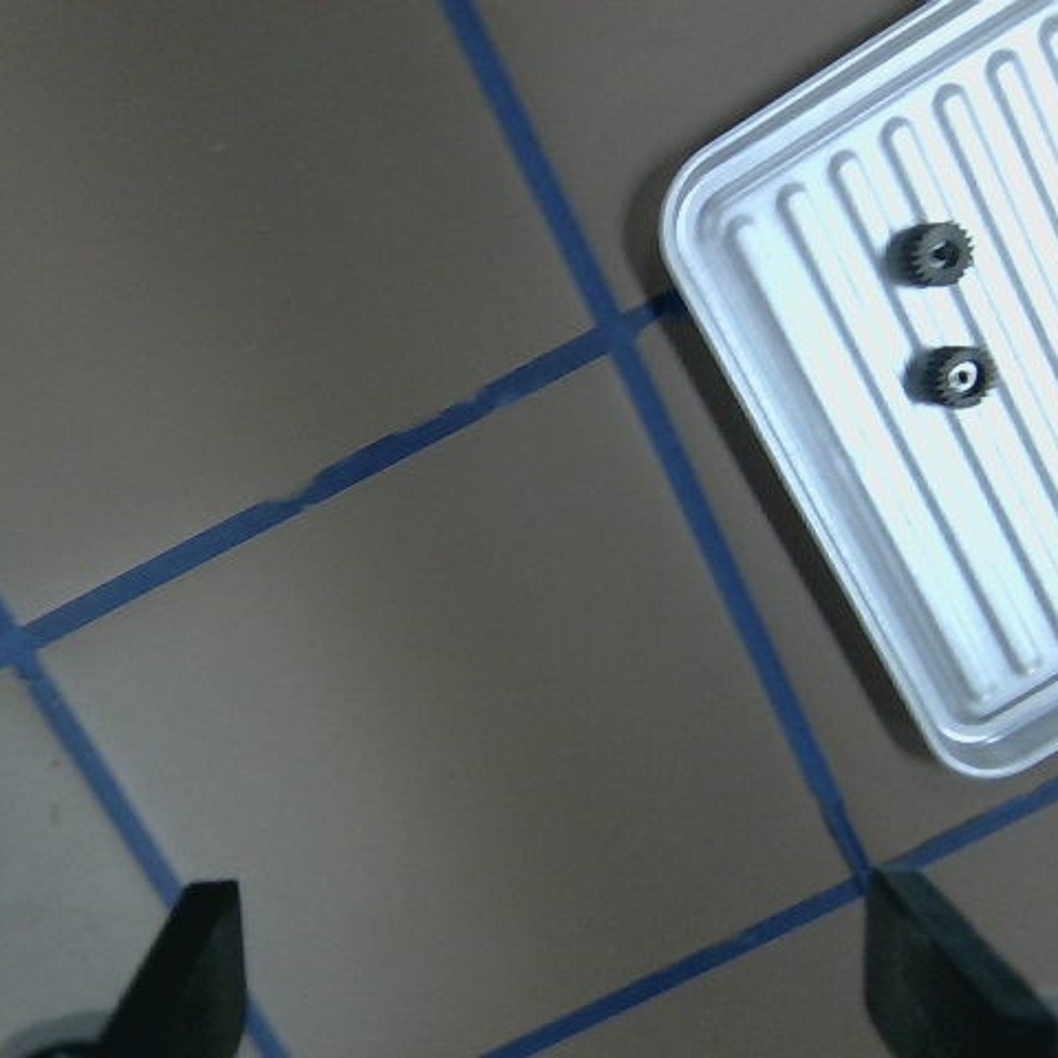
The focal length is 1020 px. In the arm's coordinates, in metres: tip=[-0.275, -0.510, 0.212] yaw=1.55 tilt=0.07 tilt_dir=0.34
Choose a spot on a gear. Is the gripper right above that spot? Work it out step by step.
Gear: pixel (935, 252)
Spot straight below the gripper: (491, 594)
Offset right in the image ≈ 0.154 m
Offset up in the image ≈ 0.118 m
Image right, in the arm's axes = (cos(yaw), sin(yaw)) = (cos(1.55), sin(1.55)) = (0.021, 1.000)
Image up, in the arm's axes = (-sin(yaw), cos(yaw)) = (-1.000, 0.021)
Move = offset right · image right + offset up · image up = 0.154 · (0.021, 1.000) + 0.118 · (-1.000, 0.021) = (-0.115, 0.156) m
New position = tip + move = (-0.275, -0.510) + (-0.115, 0.156) = (-0.390, -0.354) m
Distance to move = √((-0.115)² + 0.156²) = 0.194 m
Lined up (within 0.02 m)? 0.194 ≥ 0.02, so no
